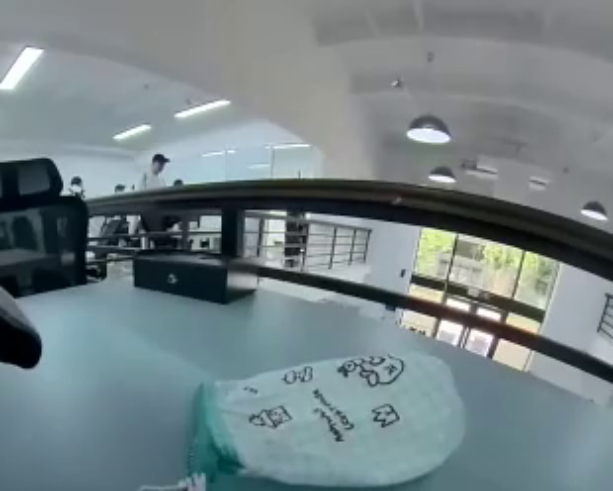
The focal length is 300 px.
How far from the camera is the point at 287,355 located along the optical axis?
0.378 meters

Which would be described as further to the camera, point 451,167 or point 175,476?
point 451,167

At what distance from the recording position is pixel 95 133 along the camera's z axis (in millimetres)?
4987

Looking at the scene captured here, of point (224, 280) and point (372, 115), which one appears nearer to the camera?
point (224, 280)

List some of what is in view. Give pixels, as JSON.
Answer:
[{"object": "pouch", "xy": [331, 422]}]

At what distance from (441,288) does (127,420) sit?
26.858ft

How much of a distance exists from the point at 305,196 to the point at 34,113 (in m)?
5.956

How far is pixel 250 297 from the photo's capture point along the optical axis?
617 millimetres

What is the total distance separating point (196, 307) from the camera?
0.513 m

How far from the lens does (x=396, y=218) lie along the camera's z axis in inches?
25.64

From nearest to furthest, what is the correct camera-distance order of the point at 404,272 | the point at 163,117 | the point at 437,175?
the point at 163,117, the point at 437,175, the point at 404,272

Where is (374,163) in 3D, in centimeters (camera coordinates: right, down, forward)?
(143.9, -172.1, 687.2)

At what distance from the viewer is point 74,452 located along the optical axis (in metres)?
0.138

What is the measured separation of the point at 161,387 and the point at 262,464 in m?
0.164

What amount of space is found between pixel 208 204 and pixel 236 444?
74.9cm

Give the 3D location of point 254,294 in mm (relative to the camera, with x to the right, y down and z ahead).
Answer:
(-111, 103, 656)

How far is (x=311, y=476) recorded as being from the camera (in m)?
0.151

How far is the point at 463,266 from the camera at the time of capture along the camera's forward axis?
7447 mm
